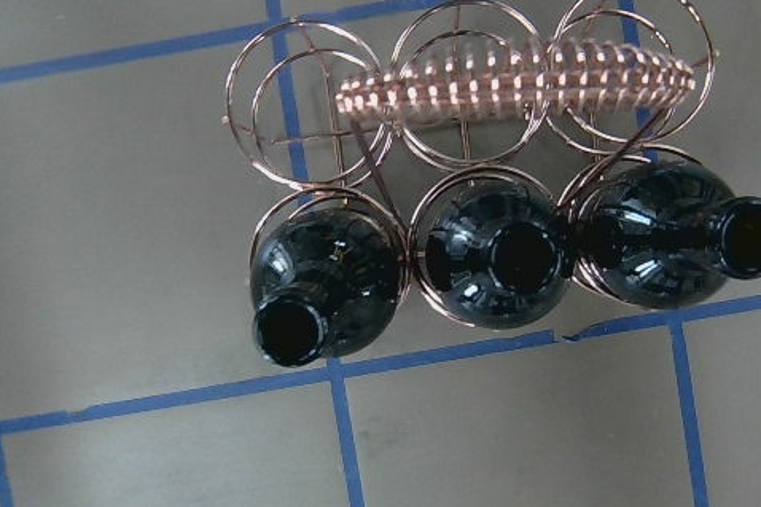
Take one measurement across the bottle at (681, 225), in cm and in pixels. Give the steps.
True span ≈ 6.7 cm
Edges: (679, 159), (684, 304)
Span in pixels = √((684 − 679)² + (304 − 159)²) = 145 px
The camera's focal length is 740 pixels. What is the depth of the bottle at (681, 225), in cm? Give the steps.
Distance = focal length × true span ÷ span in pixels = 740 × 6.7 ÷ 145 = 34.2 cm
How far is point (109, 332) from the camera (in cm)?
51.3
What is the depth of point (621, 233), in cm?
34.8
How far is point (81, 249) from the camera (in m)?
0.510
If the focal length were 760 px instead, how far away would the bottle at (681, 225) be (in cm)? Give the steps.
Distance = focal length × true span ÷ span in pixels = 760 × 6.7 ÷ 145 = 35.1 cm
